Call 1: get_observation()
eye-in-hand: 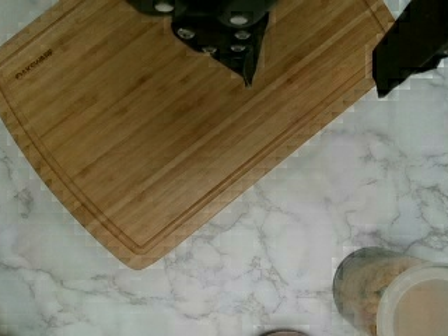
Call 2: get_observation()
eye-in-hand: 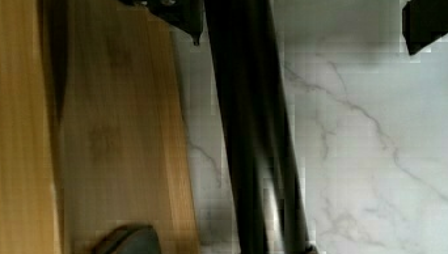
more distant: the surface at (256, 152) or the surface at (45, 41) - The surface at (256, 152)
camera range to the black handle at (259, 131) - 12.3 centimetres
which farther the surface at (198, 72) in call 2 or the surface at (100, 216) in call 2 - The surface at (198, 72) in call 2
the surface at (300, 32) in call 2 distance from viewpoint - 21.3 centimetres
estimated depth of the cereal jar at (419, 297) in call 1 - 36.0 centimetres
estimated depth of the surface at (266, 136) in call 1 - 48.7 centimetres
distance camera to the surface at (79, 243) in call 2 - 10.6 centimetres
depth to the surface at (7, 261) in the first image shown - 48.8 centimetres
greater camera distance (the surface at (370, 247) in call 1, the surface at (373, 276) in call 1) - The surface at (370, 247) in call 1
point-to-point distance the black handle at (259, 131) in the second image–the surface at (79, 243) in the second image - 5.9 centimetres
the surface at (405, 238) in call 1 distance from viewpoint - 49.6 centimetres
